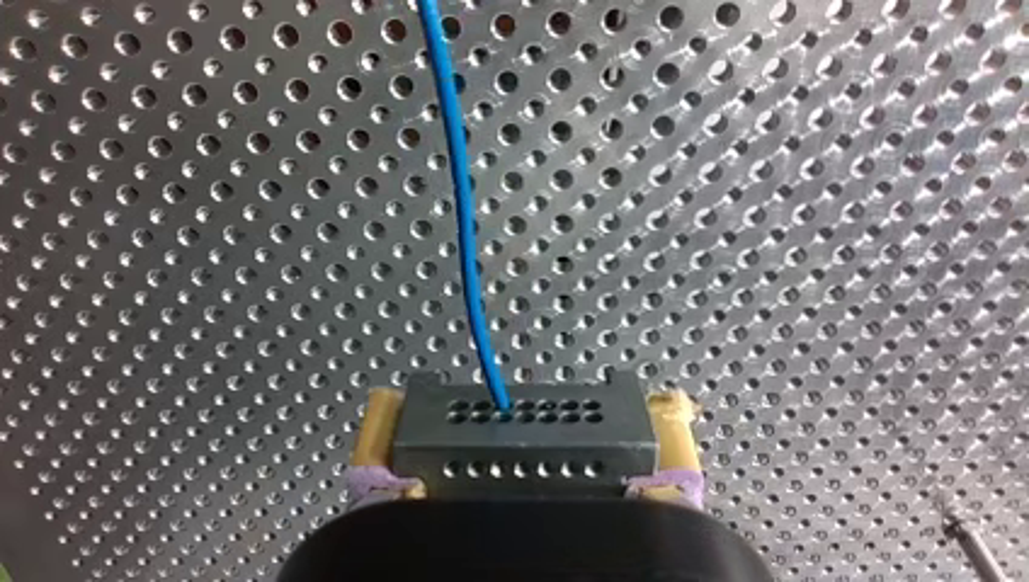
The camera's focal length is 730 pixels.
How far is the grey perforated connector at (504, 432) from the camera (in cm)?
11.6
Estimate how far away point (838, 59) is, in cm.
27.0
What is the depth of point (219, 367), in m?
0.35
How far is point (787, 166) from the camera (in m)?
0.29
